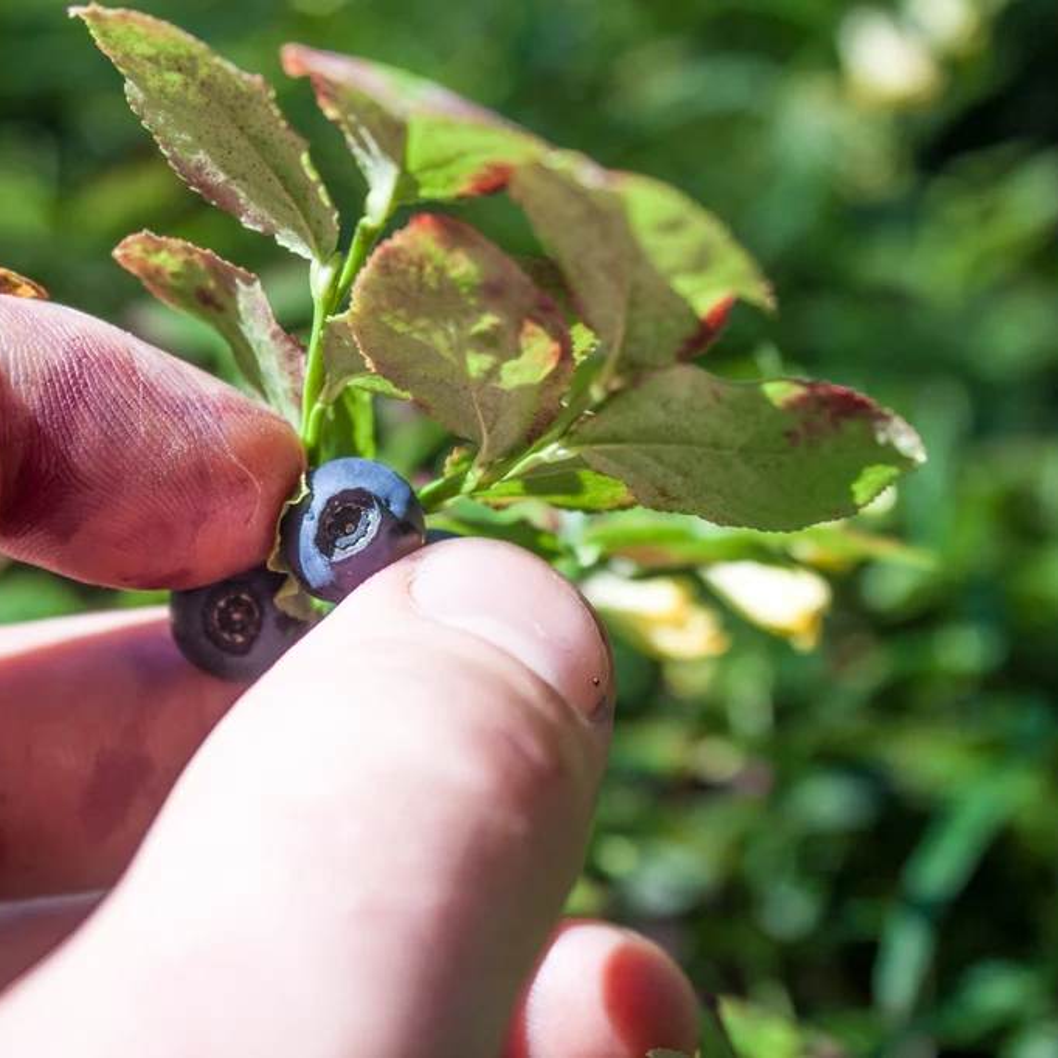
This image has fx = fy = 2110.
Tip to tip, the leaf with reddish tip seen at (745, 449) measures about 17 mm.
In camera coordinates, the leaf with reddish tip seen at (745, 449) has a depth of 105 mm.
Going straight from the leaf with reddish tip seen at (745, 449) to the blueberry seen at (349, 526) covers 22 mm.
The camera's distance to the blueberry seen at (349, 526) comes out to 115 mm.
